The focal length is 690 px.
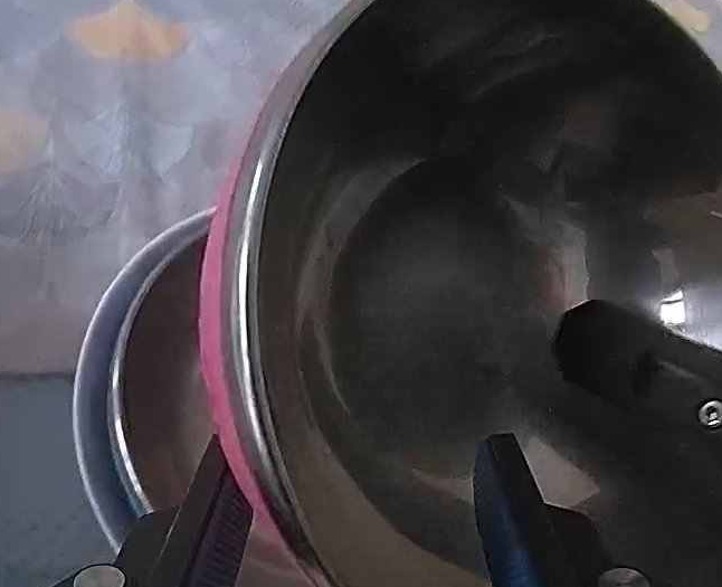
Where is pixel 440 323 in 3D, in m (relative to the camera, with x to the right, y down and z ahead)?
(0.017, 0.007, 0.148)

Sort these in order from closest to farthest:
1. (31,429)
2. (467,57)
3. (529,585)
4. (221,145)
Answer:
1. (529,585)
2. (467,57)
3. (31,429)
4. (221,145)

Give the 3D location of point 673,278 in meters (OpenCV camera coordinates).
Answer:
(0.073, -0.003, 0.150)

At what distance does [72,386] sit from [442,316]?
0.420ft

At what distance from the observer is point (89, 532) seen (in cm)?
18.9

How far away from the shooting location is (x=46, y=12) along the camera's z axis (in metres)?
0.271

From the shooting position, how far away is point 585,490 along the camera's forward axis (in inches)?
5.63

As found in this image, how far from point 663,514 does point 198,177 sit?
0.667ft

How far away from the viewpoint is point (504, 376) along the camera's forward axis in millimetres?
150

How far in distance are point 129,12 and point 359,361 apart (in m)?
0.231

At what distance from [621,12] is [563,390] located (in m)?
0.084

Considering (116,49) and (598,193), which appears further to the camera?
(116,49)

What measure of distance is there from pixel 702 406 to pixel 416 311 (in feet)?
0.206

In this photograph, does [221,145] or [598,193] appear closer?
[598,193]

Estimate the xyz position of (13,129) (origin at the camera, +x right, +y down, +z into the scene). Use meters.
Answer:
(-0.136, -0.064, 0.241)

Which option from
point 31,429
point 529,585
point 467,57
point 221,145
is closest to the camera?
point 529,585

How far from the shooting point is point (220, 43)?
0.297m

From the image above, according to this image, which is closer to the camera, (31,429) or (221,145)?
(31,429)

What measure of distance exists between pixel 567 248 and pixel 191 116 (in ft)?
0.583

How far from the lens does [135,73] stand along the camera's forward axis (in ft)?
0.896

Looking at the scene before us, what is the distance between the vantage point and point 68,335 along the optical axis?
8.45 inches

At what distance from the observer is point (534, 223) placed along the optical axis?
0.155 meters

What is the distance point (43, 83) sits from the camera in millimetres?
254
